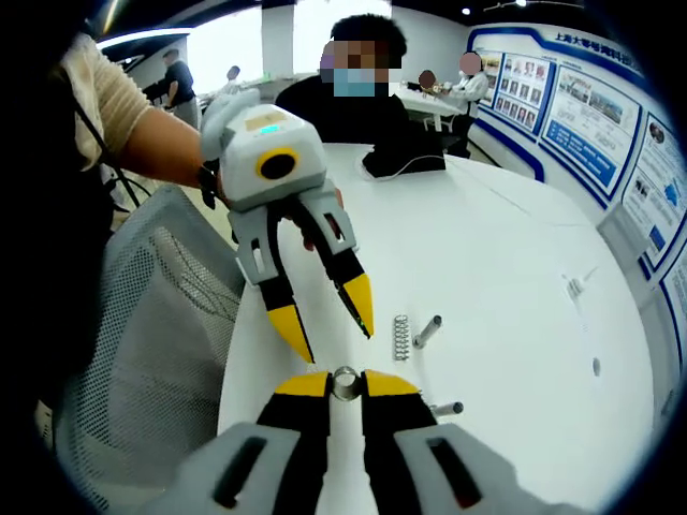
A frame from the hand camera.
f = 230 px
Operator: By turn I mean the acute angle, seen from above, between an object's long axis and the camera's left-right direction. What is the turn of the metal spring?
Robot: 85 deg.
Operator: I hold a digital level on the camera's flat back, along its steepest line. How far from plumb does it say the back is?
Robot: 49 deg.
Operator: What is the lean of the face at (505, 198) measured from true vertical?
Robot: 90 deg.
